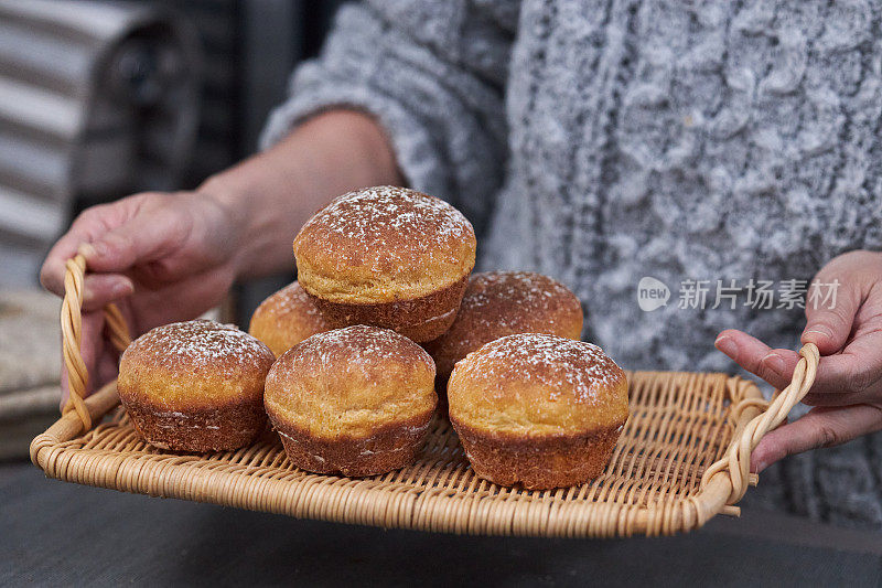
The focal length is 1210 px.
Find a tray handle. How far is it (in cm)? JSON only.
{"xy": [76, 338], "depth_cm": 61.1}
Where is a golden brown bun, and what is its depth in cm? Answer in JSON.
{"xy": [387, 259], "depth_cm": 57.8}
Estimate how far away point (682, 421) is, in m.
0.657
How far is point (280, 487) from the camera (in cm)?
55.2
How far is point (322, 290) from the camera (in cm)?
59.4
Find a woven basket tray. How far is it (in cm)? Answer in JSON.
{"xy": [444, 490], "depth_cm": 55.5}
